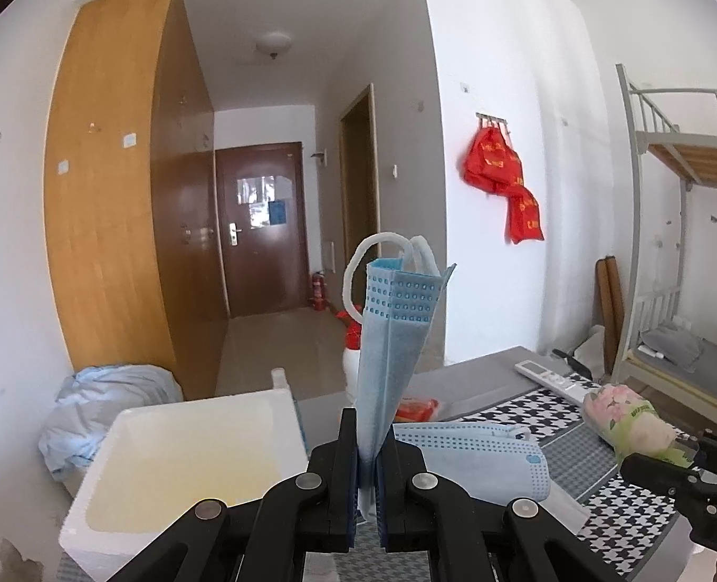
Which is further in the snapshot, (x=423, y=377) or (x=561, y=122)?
(x=561, y=122)

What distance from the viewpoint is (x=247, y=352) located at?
2.671m

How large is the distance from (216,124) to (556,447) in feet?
13.592

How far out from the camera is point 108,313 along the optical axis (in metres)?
1.122

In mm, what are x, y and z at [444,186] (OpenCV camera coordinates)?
(391, -492, 1416)

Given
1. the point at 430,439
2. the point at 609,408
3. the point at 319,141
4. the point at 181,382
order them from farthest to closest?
the point at 319,141 → the point at 181,382 → the point at 609,408 → the point at 430,439

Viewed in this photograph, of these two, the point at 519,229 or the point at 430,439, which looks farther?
the point at 519,229

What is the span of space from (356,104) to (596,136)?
1.822 metres

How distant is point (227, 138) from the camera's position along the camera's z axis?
3332 mm

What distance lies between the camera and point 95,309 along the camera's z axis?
3.590 ft

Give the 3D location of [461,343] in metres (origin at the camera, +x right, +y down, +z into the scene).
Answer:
(0.532, 0.266, 1.605)

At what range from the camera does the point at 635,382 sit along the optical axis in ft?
3.795

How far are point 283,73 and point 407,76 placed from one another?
1.688 m

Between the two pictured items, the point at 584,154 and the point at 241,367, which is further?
the point at 241,367

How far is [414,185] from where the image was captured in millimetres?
1671

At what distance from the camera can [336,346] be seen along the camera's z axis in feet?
9.013

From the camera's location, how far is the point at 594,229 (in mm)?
1815

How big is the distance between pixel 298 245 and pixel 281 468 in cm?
379.7

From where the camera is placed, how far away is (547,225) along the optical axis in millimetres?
1648

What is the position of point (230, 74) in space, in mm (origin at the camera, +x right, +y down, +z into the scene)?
(-1172, -2061, 2367)

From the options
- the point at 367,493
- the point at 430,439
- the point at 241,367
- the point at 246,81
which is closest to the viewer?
the point at 367,493

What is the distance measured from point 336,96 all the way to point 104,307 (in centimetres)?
269.0

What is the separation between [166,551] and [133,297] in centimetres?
144.4
